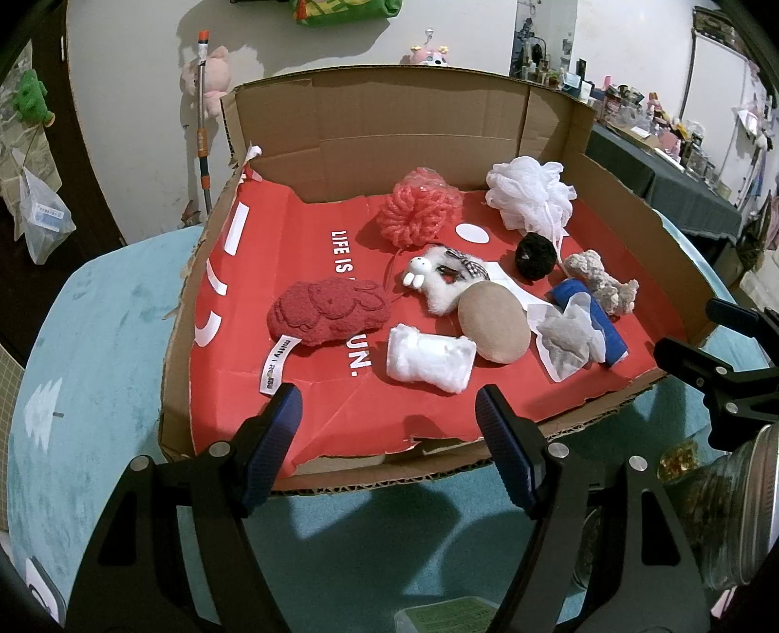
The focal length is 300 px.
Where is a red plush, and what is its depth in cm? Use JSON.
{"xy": [328, 310], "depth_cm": 15.9}
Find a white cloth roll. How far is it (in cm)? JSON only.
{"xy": [431, 358], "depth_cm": 15.2}
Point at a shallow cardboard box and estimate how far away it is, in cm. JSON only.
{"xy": [403, 116], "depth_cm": 23.5}
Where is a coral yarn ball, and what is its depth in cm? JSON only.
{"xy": [419, 207], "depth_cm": 20.8}
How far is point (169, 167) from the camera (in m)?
0.84
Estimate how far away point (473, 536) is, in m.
0.11
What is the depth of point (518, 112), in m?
0.24
